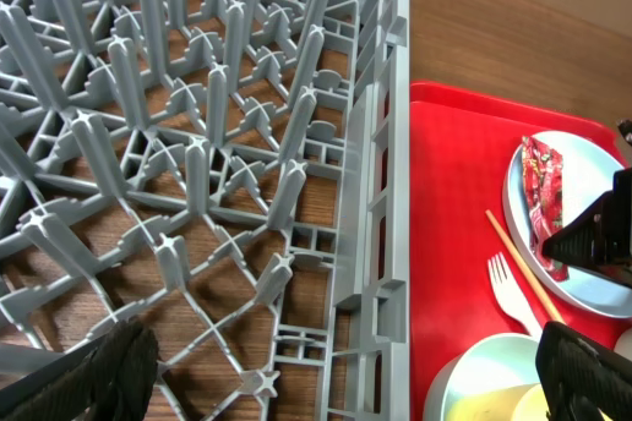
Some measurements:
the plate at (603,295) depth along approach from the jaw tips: 0.208 meters
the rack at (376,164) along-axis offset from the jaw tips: 0.174 meters
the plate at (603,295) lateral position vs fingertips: right by 0.228 meters
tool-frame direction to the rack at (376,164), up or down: down
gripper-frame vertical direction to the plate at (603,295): down
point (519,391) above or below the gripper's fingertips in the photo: below
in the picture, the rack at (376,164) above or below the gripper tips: above
